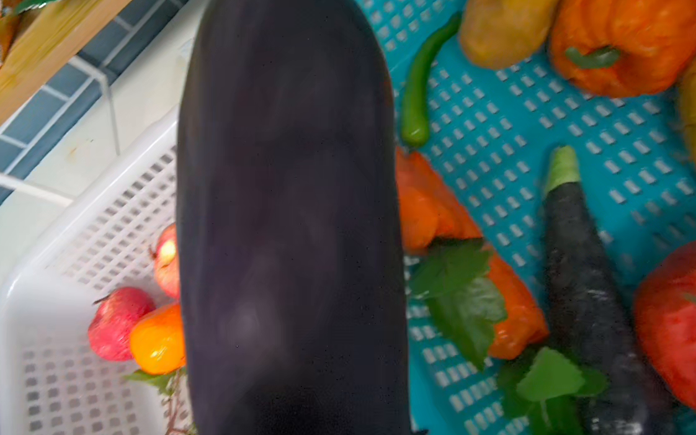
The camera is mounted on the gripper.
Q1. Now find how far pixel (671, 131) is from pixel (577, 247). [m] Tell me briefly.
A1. Pixel (577, 247) and pixel (671, 131) are 0.094 meters apart.

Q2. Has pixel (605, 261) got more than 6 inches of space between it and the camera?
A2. Yes.

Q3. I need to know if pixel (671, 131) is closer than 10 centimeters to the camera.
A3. No.

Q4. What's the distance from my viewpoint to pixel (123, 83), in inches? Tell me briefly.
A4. From the viewpoint of this photo, pixel (123, 83) is 19.6 inches away.

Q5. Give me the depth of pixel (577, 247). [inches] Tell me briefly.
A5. The depth of pixel (577, 247) is 9.4 inches.

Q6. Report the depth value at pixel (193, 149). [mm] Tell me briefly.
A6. The z-distance from the camera to pixel (193, 149) is 67 millimeters.

